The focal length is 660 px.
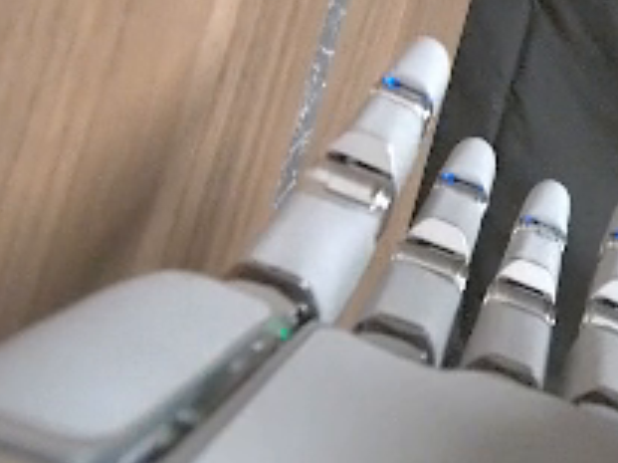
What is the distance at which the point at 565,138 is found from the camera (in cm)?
50.7

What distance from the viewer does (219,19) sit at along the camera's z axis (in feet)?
0.702

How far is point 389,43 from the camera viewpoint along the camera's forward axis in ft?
1.195

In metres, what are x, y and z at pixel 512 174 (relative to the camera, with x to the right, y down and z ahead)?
(0.160, -0.042, 0.516)

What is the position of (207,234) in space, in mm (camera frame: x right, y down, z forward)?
(-28, 1, 242)

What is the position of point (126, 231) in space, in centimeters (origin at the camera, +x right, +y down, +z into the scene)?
(-4.3, 0.0, 20.3)

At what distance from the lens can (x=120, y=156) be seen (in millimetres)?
192

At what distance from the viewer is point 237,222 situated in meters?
0.260

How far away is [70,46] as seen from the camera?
16.6 centimetres

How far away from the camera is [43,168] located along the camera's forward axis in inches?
6.66

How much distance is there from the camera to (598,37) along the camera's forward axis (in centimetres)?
50.8

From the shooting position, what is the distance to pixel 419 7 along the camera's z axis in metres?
0.401
